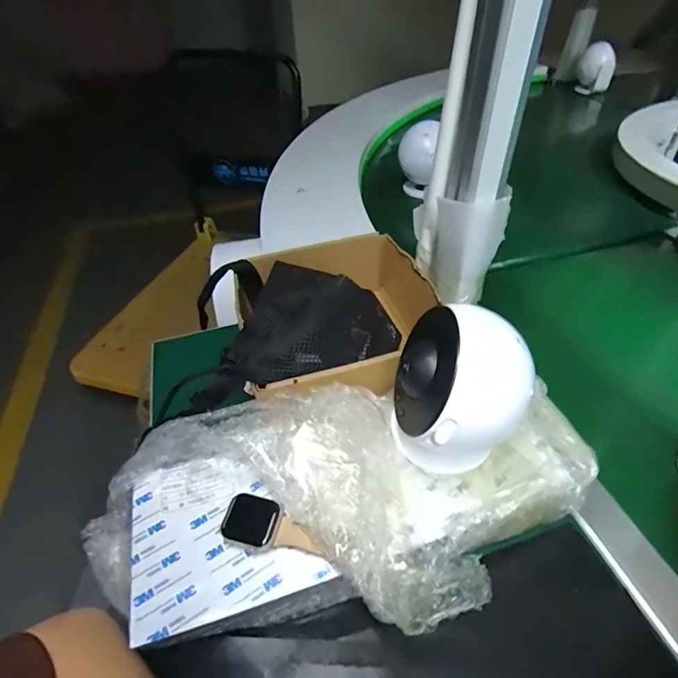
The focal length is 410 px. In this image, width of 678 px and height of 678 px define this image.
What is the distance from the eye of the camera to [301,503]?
0.303 m

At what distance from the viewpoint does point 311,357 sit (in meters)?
0.363

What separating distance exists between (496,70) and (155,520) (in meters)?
0.435

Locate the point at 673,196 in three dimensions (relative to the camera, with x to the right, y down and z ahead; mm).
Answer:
(559, -237, 693)

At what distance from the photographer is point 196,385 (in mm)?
374

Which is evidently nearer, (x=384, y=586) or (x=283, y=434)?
(x=384, y=586)

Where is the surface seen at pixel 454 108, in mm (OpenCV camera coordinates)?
(107, -214, 385)

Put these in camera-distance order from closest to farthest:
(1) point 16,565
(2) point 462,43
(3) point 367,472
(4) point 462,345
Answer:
(4) point 462,345, (3) point 367,472, (2) point 462,43, (1) point 16,565

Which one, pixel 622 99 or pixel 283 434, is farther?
pixel 622 99

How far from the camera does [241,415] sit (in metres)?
0.347

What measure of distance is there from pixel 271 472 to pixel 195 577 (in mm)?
85

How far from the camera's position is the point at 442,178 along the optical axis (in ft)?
1.410

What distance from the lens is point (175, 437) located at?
0.355 meters

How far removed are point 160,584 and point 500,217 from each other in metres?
0.419

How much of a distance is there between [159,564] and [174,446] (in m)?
0.090

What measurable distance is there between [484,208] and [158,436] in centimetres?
36.2

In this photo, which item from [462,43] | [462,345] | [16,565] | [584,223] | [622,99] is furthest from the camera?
[622,99]

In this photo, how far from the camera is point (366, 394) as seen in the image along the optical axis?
345 mm

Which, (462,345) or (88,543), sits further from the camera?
(88,543)

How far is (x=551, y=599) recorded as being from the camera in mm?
308

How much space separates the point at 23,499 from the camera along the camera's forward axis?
1.180 m

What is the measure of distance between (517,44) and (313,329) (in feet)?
0.880

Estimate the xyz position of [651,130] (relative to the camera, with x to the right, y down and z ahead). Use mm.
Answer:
(691, -461, 916)
